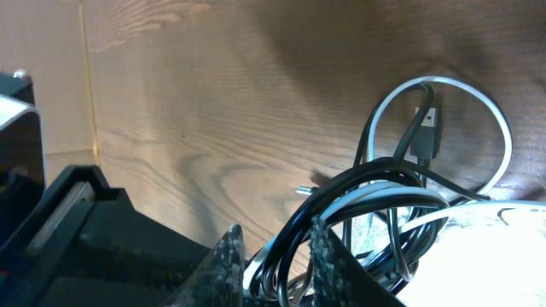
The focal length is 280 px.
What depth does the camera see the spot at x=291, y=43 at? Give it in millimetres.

Roughly 253 millimetres

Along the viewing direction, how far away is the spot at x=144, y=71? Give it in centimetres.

Roughly 49.2 centimetres

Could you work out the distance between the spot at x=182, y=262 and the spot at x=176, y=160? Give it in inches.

Roughly 14.3 inches

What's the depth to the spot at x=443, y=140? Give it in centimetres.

Roughly 17.6 centimetres

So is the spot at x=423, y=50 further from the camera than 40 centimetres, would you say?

Nope

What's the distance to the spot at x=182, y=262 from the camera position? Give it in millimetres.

Roughly 107 millimetres

